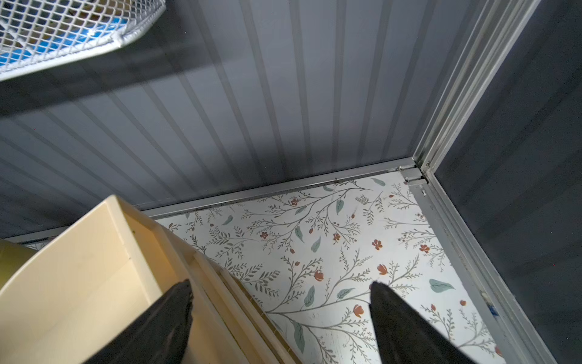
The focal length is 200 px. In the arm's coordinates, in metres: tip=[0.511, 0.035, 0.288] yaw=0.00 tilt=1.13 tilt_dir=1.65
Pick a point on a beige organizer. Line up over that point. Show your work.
Beige organizer: at (94, 279)
Spot straight below the gripper: (313, 333)
Error right in the image ≈ -0.168 m
Error up in the image ≈ 0.022 m
Image right, in the arm's axes = (cos(yaw), sin(yaw)) = (cos(0.00), sin(0.00)) = (1.000, 0.000)
Image up, in the arm's axes = (-sin(yaw), cos(yaw)) = (0.000, 1.000)
Move = error right · image right + error up · image up = -0.168 · (1.000, 0.000) + 0.022 · (0.000, 1.000) = (-0.168, 0.022) m
Goal = tip + move = (0.511, 0.035) + (-0.168, 0.022) = (0.343, 0.057) m
Length of the move = √((-0.168)² + 0.022²) = 0.169 m
Lined up already (within 0.02 m)? 0.169 ≥ 0.02, so no
